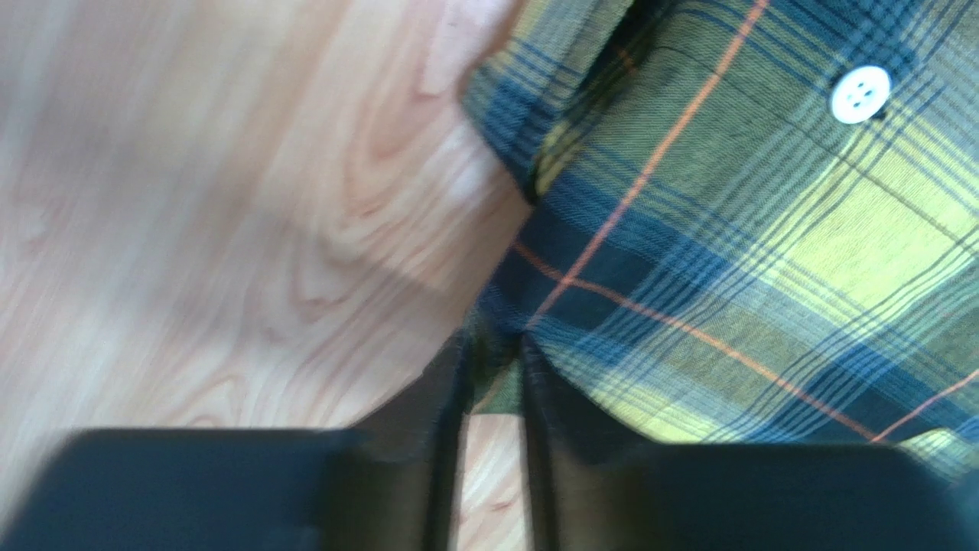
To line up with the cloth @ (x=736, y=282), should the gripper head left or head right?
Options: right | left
right
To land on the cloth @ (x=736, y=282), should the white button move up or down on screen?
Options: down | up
down
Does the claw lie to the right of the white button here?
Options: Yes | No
No
